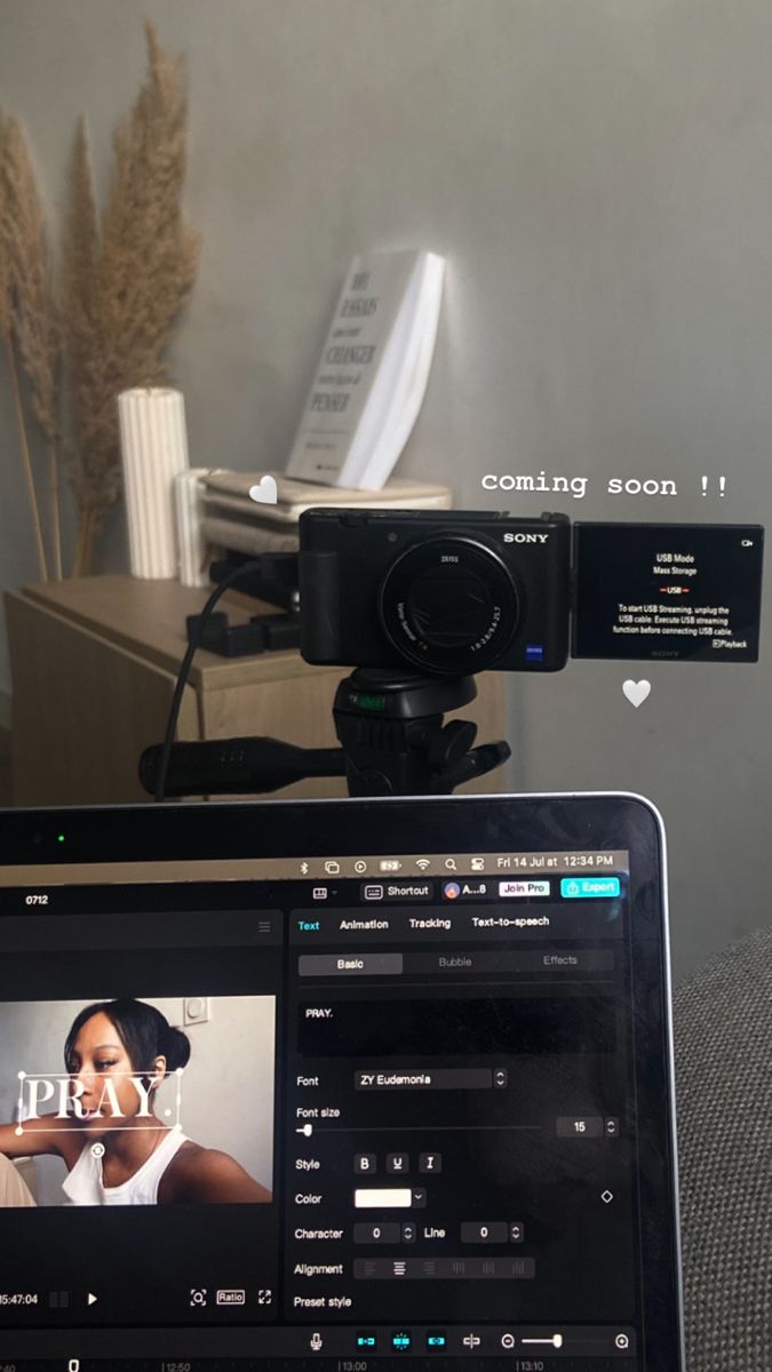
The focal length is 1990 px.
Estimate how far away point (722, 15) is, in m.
1.14
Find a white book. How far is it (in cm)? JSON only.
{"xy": [369, 372], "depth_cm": 152.6}
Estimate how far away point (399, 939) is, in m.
0.67
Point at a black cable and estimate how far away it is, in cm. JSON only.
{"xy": [185, 670], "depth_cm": 85.5}
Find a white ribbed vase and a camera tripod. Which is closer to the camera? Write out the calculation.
White ribbed vase: at (152, 475), depth ≈ 175.1 cm
Camera tripod: at (361, 719), depth ≈ 80.7 cm
Comparison: 80.7 < 175.1
Closer to the camera: camera tripod
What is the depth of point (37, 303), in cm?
219.0
